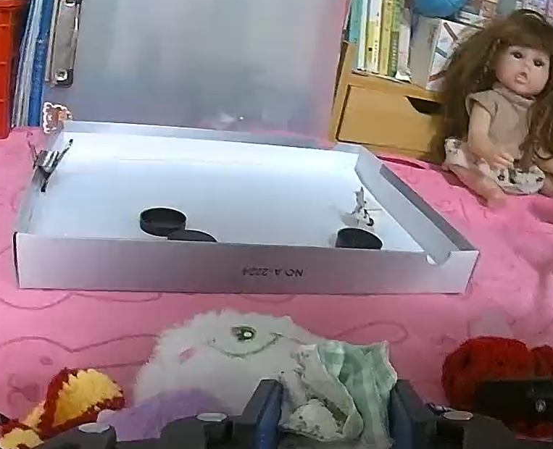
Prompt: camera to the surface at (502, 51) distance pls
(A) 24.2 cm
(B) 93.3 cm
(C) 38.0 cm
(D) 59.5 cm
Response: D

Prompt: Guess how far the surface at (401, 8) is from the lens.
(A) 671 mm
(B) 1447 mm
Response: A

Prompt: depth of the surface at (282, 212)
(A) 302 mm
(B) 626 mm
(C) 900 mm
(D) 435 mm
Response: D

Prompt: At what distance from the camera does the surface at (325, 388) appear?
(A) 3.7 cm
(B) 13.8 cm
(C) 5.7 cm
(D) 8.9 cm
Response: B

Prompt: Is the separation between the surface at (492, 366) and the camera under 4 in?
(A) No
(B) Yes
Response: A

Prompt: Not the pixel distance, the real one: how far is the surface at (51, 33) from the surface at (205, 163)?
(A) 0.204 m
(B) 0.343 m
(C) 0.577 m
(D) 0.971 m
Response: A

